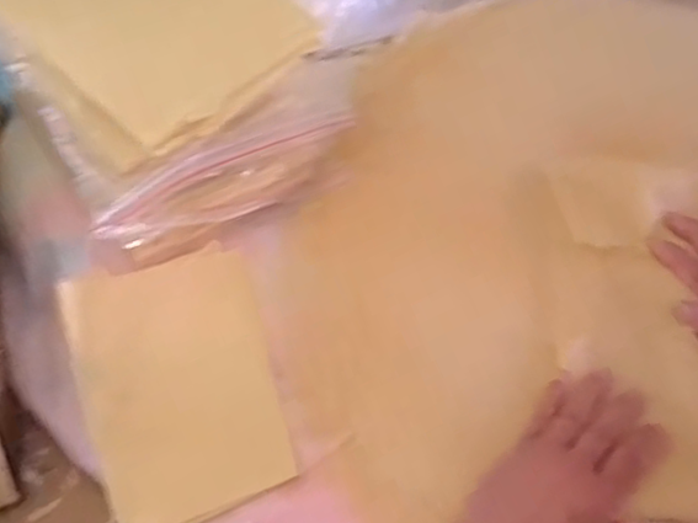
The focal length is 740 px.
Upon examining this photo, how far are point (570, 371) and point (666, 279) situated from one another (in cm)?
11.1

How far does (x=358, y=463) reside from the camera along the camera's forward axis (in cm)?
47.2

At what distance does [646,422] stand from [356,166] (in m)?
0.273

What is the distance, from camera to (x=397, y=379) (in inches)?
19.17

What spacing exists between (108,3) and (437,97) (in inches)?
10.03

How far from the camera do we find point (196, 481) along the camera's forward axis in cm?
48.2

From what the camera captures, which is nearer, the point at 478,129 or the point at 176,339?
the point at 176,339

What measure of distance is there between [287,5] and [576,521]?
44.4cm

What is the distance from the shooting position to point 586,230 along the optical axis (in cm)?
52.9

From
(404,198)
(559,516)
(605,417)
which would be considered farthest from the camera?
(404,198)

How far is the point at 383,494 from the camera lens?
46.1 cm

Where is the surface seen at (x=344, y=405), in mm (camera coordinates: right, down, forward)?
(-1, 90, 489)

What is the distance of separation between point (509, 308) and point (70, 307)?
11.51 inches

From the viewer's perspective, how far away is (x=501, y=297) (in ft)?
1.642

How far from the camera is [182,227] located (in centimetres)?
55.5

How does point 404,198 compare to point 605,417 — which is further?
point 404,198

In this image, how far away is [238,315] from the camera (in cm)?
53.2

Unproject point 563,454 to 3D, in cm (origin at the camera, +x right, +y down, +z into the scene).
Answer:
(12.2, 10.9, 41.7)

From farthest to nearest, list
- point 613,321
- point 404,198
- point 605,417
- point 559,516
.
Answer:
1. point 404,198
2. point 613,321
3. point 605,417
4. point 559,516

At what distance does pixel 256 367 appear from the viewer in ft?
1.681

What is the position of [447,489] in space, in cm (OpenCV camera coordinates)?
(6.0, 13.5, 45.3)

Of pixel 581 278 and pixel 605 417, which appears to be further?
pixel 581 278

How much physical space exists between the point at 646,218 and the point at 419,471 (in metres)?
0.251
